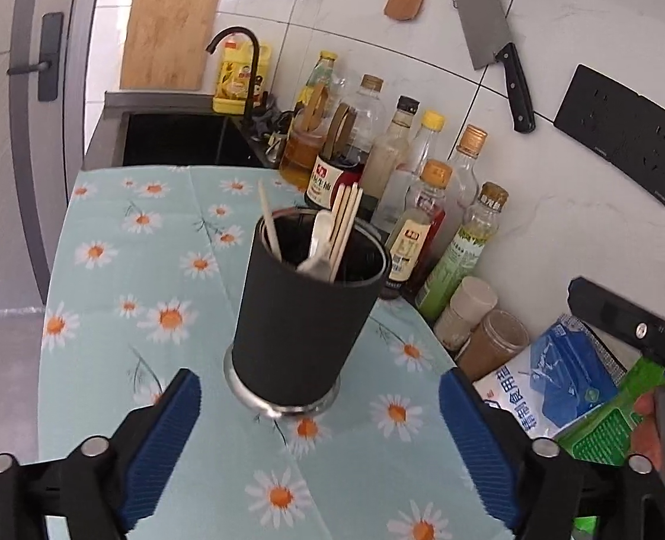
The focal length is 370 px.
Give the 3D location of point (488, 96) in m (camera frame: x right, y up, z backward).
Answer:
(0.218, 0.244, -0.439)

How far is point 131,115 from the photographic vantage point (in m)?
0.85

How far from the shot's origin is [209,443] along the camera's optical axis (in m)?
0.28

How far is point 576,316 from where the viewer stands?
141mm

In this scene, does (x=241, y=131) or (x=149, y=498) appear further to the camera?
(x=241, y=131)

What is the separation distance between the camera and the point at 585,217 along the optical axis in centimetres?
34.4

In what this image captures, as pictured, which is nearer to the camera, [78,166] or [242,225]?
[242,225]

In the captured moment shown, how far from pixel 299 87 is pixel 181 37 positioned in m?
0.39

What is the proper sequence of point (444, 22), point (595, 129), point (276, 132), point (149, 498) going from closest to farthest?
point (149, 498) → point (595, 129) → point (444, 22) → point (276, 132)

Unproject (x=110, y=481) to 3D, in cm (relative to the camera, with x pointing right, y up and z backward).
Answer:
(-4.8, -4.5, -5.8)

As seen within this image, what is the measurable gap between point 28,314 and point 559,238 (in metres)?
1.79

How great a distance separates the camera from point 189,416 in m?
0.10

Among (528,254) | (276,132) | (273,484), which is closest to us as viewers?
(273,484)

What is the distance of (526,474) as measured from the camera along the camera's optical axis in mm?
69

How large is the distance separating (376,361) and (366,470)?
14.0 cm

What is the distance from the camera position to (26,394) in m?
0.93

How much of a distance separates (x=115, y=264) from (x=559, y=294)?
552mm

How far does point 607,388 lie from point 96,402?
0.50 meters

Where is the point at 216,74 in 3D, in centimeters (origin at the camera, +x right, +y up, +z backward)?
(-35.5, 60.6, -97.6)

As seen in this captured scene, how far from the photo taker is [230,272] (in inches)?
18.27

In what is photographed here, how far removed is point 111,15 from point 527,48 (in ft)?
3.40

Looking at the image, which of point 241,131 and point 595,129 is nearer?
point 595,129

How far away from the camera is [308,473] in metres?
0.28
